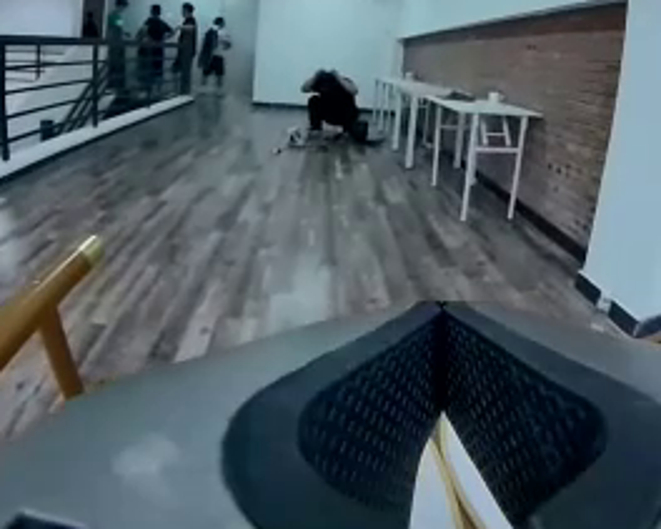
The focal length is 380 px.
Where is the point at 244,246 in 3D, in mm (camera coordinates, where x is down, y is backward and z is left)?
(-80, -2059, 444)

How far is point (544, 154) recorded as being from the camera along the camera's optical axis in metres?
2.055

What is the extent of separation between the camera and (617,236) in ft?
4.337

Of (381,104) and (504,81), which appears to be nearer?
(504,81)

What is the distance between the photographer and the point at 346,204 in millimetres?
2623

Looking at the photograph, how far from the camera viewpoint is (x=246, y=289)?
5.714 feet

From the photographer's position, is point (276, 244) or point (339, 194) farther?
point (339, 194)

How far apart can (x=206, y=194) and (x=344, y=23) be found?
12.357 feet

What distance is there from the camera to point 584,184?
67.84 inches

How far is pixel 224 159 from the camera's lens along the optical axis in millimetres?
3409

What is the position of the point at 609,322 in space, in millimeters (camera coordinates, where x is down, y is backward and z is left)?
(326, -1394, -1128)

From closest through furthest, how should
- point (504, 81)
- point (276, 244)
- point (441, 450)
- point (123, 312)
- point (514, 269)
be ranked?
point (441, 450) < point (123, 312) < point (514, 269) < point (276, 244) < point (504, 81)

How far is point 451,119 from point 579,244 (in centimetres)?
214.6

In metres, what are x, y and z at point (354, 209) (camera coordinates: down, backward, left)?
(-0.357, -2.554, -0.151)

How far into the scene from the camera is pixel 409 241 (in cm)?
214.7

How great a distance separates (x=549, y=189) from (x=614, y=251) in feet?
2.724

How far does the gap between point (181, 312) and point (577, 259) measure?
1.933 m

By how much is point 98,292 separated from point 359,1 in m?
5.061

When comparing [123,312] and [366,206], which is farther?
[366,206]

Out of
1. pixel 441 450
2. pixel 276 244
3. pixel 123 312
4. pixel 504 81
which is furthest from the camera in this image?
pixel 504 81

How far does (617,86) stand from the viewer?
134.4 centimetres

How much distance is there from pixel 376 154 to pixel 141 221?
2406 mm

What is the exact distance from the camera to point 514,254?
1.978m
